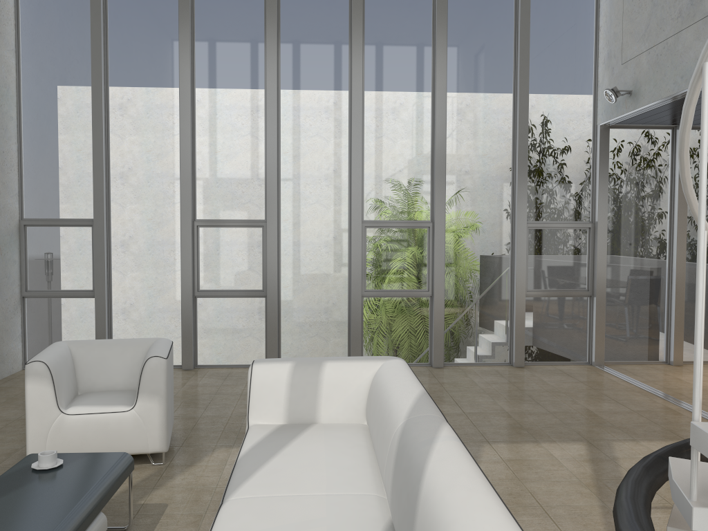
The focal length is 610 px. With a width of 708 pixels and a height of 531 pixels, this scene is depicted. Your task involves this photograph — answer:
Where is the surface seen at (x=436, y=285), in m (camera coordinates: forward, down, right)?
(6.74, 0.22, 0.91)

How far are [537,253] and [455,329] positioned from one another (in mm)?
1257

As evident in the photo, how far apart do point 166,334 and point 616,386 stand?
469cm

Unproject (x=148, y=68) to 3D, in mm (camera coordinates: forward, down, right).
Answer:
(6574, -2116, -2205)

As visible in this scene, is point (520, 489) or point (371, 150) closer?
point (520, 489)

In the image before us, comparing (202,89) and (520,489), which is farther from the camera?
(202,89)

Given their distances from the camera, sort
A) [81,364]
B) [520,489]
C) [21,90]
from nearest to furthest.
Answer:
1. [520,489]
2. [81,364]
3. [21,90]

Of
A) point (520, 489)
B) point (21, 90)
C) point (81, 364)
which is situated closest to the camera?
point (520, 489)

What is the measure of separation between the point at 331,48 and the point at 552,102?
2.52 m

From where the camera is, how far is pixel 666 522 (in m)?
3.12

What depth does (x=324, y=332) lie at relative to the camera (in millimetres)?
6814

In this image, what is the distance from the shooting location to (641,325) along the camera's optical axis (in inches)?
276

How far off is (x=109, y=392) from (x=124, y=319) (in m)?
2.68

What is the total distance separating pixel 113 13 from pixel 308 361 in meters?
4.91

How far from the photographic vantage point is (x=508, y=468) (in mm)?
3841

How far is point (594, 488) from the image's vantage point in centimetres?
354

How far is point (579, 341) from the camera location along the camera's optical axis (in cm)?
698

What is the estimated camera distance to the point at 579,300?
696cm

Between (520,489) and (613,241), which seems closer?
(520,489)

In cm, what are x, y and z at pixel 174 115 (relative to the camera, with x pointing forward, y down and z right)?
(661, -162, -193)

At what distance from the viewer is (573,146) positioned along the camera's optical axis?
22.6 feet

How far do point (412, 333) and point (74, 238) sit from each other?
3830 millimetres

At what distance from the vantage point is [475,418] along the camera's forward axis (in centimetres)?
489
